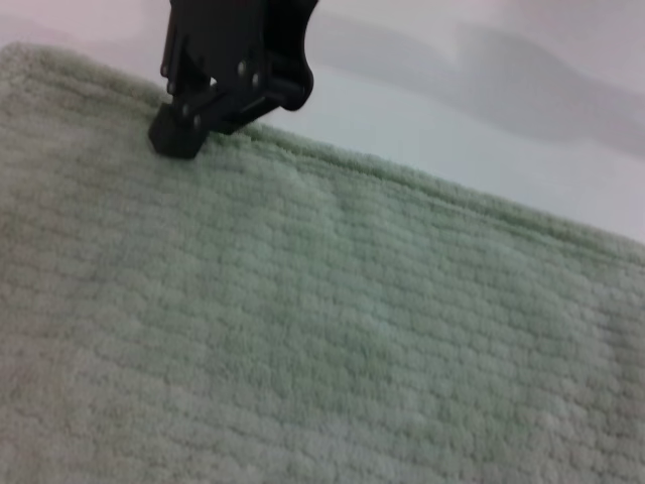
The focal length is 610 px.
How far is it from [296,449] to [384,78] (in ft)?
0.784

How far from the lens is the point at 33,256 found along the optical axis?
22.3 centimetres

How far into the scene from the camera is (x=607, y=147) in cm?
37.5

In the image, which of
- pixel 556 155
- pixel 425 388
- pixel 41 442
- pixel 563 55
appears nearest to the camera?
pixel 41 442

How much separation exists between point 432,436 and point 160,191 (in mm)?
144

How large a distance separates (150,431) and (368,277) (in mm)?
105

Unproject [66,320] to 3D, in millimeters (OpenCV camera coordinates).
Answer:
(-85, 26, 211)

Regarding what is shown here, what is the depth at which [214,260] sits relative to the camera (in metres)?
0.241

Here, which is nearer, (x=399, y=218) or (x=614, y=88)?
(x=399, y=218)

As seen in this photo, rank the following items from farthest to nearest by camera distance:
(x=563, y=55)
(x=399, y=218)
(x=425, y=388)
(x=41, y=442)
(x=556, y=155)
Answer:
1. (x=563, y=55)
2. (x=556, y=155)
3. (x=399, y=218)
4. (x=425, y=388)
5. (x=41, y=442)

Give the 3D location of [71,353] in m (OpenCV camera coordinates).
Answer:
(-0.080, 0.036, 0.204)

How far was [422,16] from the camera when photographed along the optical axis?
1.409 feet

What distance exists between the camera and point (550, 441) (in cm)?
22.6

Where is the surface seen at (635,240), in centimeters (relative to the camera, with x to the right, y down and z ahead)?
(15.7, -0.2, 30.4)

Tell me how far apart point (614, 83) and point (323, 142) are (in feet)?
0.827

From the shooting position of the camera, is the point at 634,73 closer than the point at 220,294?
No

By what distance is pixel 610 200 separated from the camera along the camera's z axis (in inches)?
13.42

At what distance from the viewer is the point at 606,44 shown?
47.1 cm

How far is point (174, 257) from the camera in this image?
0.237m

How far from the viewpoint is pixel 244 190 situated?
10.55 inches

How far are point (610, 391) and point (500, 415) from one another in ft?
0.173

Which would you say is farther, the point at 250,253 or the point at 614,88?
the point at 614,88
